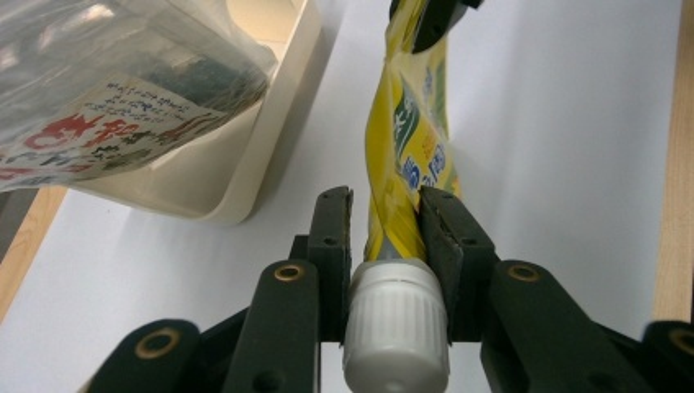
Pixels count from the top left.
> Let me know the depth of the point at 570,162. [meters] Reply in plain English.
That's 0.246 meters.
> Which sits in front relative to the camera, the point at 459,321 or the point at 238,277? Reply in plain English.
The point at 459,321, by the look of it.
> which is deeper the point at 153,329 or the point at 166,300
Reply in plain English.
The point at 166,300.
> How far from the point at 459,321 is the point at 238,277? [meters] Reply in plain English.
Straight line: 0.235 meters.
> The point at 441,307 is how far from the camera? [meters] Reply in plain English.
Roughly 0.080 meters.
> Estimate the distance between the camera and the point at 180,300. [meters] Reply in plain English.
Close to 0.291 meters.
